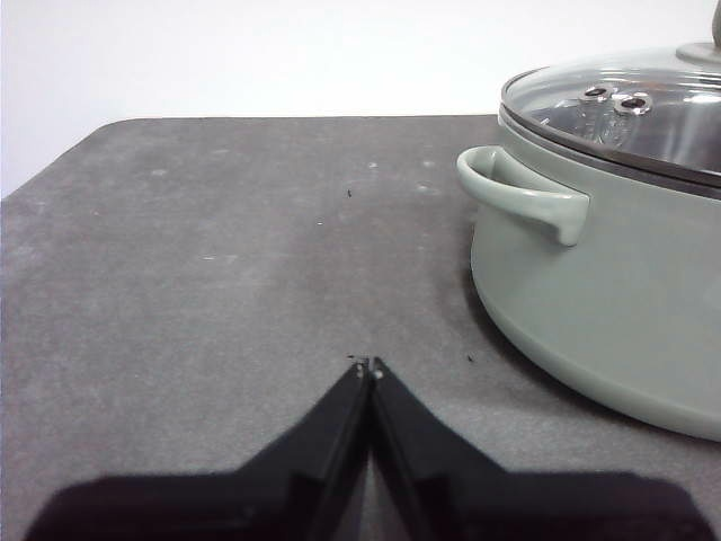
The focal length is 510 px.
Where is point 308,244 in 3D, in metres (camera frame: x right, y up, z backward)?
(-0.051, 0.023, -0.430)

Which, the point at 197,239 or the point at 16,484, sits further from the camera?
the point at 197,239

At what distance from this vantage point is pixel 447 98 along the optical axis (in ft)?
2.506

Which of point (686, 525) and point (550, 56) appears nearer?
point (686, 525)

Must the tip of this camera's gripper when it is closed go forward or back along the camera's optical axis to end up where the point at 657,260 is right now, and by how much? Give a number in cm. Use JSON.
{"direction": "forward", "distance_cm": 8.5}

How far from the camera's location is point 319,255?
415 millimetres

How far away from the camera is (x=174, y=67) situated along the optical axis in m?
0.718

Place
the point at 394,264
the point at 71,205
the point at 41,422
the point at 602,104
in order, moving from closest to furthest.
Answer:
the point at 41,422, the point at 602,104, the point at 394,264, the point at 71,205

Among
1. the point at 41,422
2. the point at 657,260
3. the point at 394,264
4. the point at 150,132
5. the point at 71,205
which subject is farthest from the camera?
the point at 150,132

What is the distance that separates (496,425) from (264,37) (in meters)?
0.629

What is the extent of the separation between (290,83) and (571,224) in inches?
23.56

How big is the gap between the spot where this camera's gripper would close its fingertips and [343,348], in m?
0.187

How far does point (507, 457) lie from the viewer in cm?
25.0

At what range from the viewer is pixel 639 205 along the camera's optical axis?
214mm

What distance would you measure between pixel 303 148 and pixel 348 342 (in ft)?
1.230

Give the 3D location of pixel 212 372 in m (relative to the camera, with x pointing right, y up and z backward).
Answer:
(-0.092, -0.060, -0.302)

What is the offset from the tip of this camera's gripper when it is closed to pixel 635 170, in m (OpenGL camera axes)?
(0.109, 0.068, -0.078)

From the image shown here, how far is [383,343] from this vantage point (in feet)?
1.060

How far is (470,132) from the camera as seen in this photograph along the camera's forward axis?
67.8cm

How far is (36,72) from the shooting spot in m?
0.709

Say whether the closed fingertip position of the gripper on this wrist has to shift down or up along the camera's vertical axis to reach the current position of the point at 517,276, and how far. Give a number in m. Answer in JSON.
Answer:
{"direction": "up", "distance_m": 0.024}

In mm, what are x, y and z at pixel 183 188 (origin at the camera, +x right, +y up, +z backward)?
(-192, 85, -530)

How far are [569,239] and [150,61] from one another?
0.675 m

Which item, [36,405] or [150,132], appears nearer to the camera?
[36,405]

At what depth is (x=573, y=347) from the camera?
0.864 feet

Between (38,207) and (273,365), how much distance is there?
344mm

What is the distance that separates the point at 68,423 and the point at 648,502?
0.293 metres
